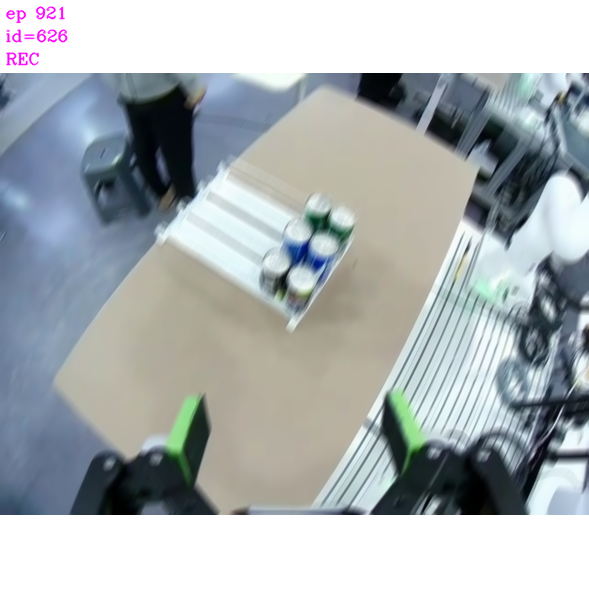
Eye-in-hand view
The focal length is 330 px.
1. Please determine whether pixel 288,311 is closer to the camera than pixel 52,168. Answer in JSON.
{"estimate": true}
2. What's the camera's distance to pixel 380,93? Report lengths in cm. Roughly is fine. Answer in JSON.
{"estimate_cm": 204}
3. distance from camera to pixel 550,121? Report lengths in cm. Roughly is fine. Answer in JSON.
{"estimate_cm": 130}
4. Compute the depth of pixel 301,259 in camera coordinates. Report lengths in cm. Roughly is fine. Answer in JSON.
{"estimate_cm": 64}
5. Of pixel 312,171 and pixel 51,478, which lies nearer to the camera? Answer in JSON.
{"estimate": "pixel 312,171"}
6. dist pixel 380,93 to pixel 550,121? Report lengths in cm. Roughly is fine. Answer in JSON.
{"estimate_cm": 122}
